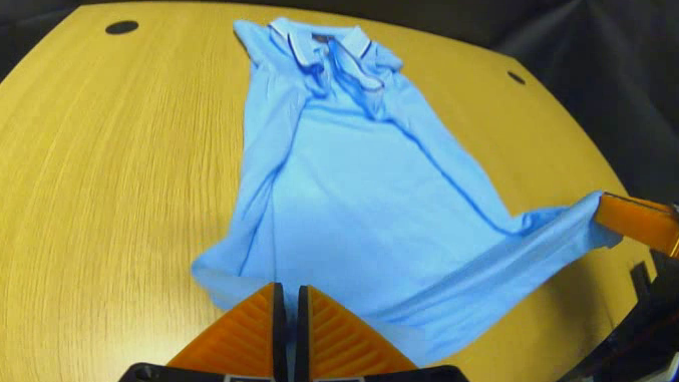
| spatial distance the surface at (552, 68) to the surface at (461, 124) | 25.0 in |
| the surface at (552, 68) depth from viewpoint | 28.5 in |
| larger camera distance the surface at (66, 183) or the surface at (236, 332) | the surface at (66, 183) |
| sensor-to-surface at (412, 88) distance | 15.6 in |
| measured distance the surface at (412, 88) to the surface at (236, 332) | 15.1 in |
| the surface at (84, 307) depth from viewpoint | 5.7 in |
